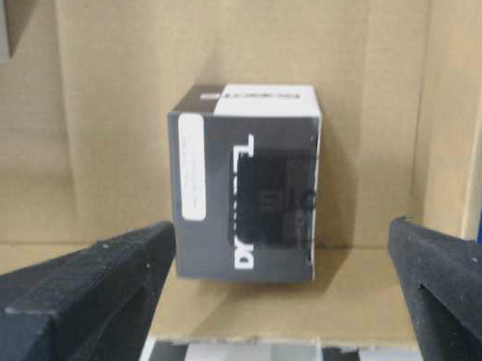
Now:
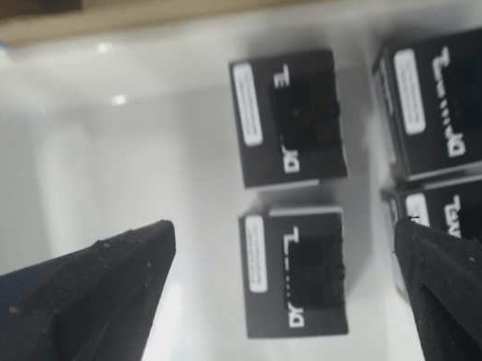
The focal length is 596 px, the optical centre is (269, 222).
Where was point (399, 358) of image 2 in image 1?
out of view
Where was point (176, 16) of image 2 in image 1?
hidden
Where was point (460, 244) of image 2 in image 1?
on the gripper
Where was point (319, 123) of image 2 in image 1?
out of view
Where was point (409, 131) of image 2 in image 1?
out of view
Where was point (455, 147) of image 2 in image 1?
out of view
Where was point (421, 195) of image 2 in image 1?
out of view
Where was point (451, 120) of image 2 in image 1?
out of view
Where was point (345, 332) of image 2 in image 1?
out of view
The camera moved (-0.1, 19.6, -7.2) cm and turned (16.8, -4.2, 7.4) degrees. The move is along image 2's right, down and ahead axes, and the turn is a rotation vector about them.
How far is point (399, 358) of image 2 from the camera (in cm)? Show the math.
Same point in image 1: out of view, so can't triangulate
Depth ~ 32.8 cm
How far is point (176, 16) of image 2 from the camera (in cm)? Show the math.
Same point in image 1: hidden, so can't triangulate
Depth ~ 27.0 cm
